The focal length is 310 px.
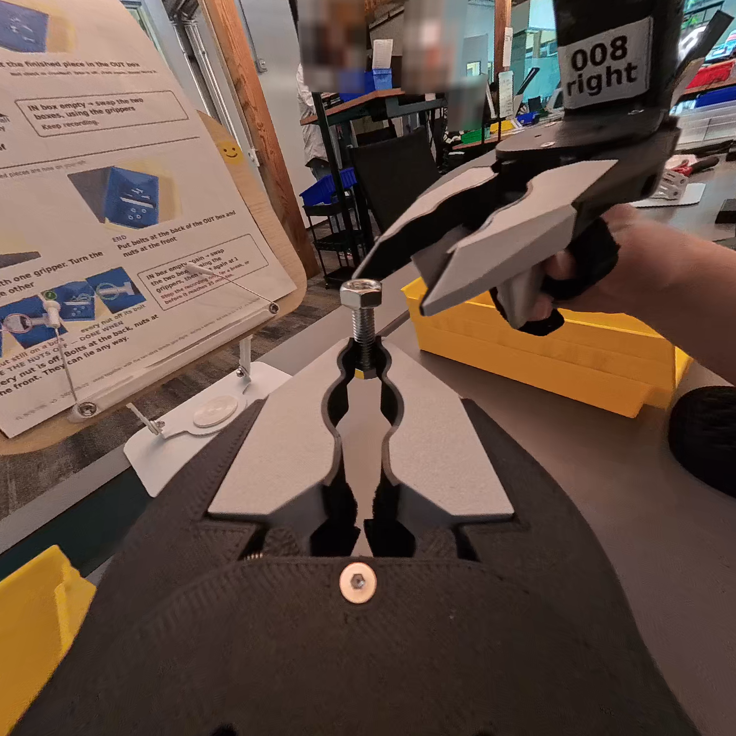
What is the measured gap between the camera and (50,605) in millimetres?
201

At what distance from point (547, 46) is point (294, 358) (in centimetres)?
724.8

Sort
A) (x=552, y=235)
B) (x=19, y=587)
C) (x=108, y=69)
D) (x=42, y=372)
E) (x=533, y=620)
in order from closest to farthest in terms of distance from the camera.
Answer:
1. (x=533, y=620)
2. (x=552, y=235)
3. (x=19, y=587)
4. (x=42, y=372)
5. (x=108, y=69)

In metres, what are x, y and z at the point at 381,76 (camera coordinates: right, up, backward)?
(0.081, 1.792, -1.901)

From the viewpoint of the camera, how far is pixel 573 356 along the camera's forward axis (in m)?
0.305

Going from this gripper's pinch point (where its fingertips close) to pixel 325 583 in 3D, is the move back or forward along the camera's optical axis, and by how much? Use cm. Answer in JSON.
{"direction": "back", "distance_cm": 10.2}

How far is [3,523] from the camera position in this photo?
36.3cm

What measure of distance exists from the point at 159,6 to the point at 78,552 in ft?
15.019

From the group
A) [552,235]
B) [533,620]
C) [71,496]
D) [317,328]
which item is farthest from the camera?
[317,328]

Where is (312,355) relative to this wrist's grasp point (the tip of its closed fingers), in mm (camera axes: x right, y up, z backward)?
(-95, 7, -378)

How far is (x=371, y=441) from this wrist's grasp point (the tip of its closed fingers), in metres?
0.220

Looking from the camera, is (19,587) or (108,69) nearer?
(19,587)

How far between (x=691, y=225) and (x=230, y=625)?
1075 millimetres

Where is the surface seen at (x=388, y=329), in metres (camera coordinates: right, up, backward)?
(0.036, 0.068, -0.553)

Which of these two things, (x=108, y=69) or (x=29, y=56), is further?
(x=108, y=69)

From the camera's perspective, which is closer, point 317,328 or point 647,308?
point 647,308

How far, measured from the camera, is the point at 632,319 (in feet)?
1.344

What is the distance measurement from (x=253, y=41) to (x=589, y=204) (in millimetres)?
5816

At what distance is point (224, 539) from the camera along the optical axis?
0.197 feet

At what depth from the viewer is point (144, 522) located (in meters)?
0.063

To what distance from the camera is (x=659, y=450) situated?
27.5 centimetres

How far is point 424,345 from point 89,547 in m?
0.450

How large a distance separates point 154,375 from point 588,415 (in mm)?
427

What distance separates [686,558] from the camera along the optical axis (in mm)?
211

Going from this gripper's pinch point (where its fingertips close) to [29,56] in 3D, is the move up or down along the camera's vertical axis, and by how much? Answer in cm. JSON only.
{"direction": "up", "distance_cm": 24.5}

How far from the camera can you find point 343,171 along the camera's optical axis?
2151mm

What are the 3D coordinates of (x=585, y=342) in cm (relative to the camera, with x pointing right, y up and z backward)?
(20.2, 2.3, -28.7)
